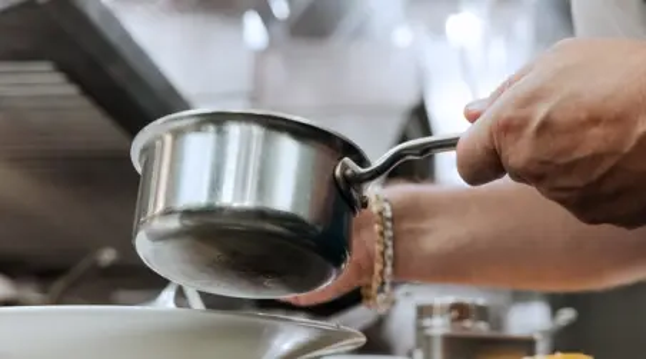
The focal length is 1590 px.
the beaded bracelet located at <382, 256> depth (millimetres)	1318
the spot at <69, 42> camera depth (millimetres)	1678
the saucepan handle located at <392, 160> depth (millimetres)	974
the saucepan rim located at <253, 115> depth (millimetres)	977
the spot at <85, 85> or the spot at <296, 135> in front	spot at <296, 135>
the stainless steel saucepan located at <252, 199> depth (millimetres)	962
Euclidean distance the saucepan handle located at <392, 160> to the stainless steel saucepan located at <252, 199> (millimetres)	89
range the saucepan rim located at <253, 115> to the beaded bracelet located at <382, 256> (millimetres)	368
